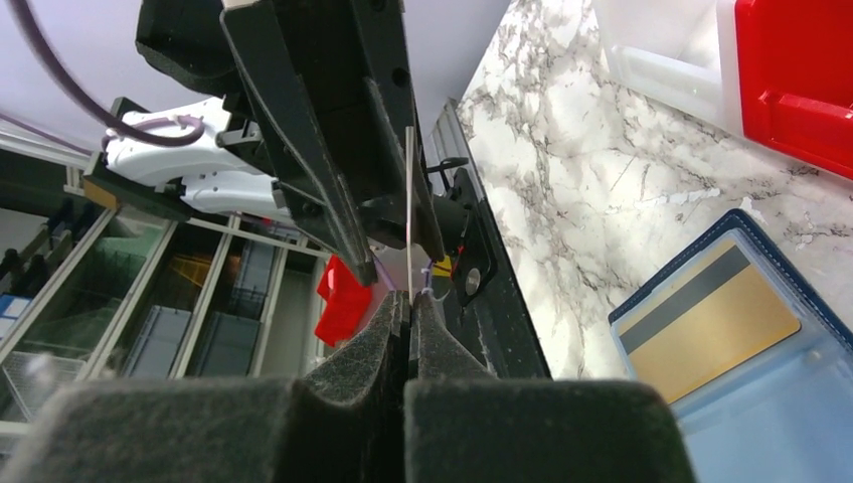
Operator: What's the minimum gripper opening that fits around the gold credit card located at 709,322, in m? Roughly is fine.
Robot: around 0.05 meters
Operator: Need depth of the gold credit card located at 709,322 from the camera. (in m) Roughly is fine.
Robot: around 0.22 meters
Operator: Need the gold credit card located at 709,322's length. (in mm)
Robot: around 83 millimeters
